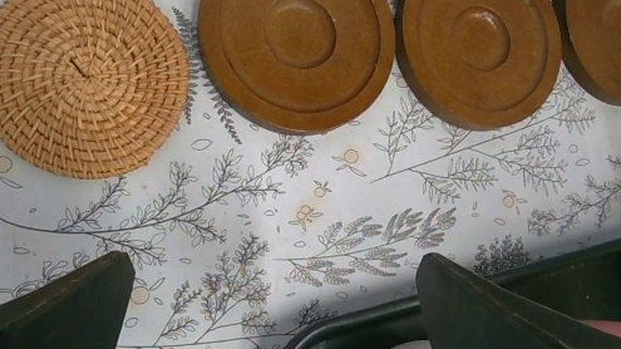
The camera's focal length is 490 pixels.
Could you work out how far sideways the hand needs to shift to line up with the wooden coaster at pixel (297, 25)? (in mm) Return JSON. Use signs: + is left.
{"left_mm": -11}
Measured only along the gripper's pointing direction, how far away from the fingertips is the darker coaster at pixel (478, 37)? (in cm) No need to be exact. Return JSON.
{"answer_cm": 18}
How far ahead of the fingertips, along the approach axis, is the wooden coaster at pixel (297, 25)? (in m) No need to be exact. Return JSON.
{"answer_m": 0.16}
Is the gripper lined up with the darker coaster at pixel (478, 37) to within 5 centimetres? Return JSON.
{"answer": false}
